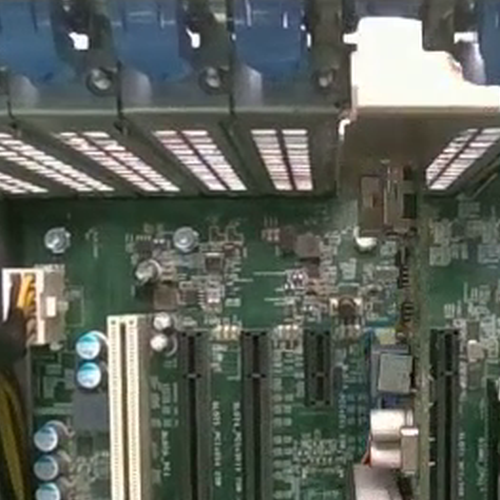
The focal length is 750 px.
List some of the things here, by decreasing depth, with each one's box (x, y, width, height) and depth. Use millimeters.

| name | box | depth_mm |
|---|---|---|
| cylindrical capacitor | [32, 420, 38, 32] | 239 |
| cylindrical capacitor | [74, 361, 31, 31] | 238 |
| black RAM slot | [302, 329, 31, 80] | 238 |
| cylindrical capacitor | [74, 331, 34, 30] | 238 |

